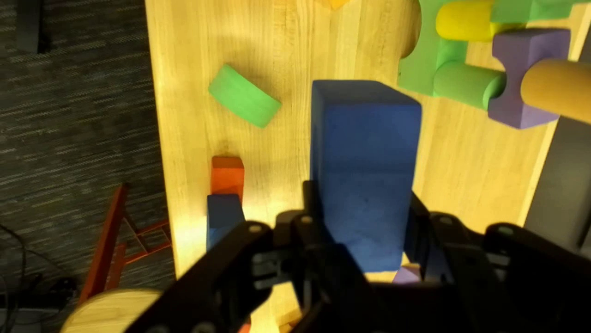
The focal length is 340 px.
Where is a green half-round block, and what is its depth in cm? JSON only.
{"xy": [245, 100], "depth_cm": 36.1}
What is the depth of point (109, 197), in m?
1.38
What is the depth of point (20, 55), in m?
1.12
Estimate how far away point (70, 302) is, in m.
1.51
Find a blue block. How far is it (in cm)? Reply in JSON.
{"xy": [224, 207], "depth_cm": 37.0}
